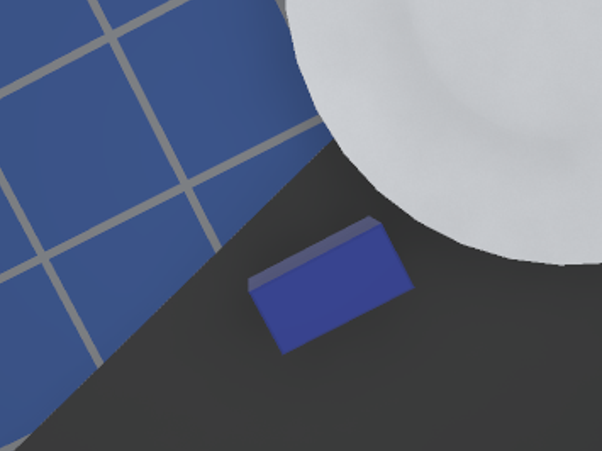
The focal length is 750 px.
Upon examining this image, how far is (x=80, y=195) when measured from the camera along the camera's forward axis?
0.849ft

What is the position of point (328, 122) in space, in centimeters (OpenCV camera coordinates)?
(0.9, -3.3, 24.7)

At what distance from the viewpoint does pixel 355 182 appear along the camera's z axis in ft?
0.869

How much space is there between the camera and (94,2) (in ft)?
0.827

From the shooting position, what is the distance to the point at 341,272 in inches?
9.53

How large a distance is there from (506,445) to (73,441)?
158mm

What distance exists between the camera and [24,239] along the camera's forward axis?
259 millimetres

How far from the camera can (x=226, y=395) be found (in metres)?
0.270

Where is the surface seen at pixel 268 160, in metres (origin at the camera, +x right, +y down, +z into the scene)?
(-0.011, -0.023, 0.263)

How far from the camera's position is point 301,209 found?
264 millimetres

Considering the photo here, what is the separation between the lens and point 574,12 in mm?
260

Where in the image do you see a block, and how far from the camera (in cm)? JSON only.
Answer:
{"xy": [329, 283], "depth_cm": 24.2}

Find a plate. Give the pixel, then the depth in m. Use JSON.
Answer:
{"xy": [540, 27], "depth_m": 0.260}
